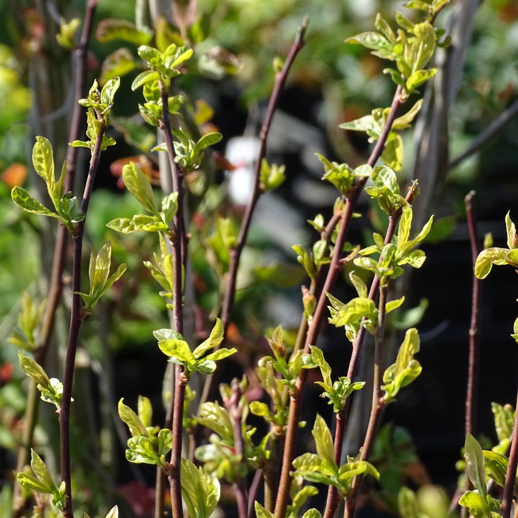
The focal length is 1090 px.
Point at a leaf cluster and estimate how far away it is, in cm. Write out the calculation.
Pixel: (53, 189)
Opposite edges: (36, 137), (71, 231)
Span in the image = √((71 − 36)² + (231 − 137)²) = 100 px
True span ≈ 5.3 cm
Distance from the camera = focal length × true span ÷ span in the image = 1090 × 5.3 ÷ 100 = 57.8 cm
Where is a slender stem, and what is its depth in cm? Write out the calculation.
Pixel: (60, 254)
Opposite edges: (16, 515), (92, 0)
Span in the image = √((92 − 16)² + (515 − 0)²) = 521 px
True span ≈ 38.0 cm
Distance from the camera = focal length × true span ÷ span in the image = 1090 × 38.0 ÷ 521 = 79.5 cm
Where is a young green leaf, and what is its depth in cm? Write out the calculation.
Pixel: (475, 464)
Opposite edges: (469, 433), (482, 495)
Span in the image = √((482 − 469)² + (495 − 433)²) = 63 px
True span ≈ 3.5 cm
Distance from the camera = focal length × true span ÷ span in the image = 1090 × 3.5 ÷ 63 = 60.6 cm
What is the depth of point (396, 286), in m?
0.823
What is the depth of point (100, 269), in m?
0.588
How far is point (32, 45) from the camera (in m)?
0.928
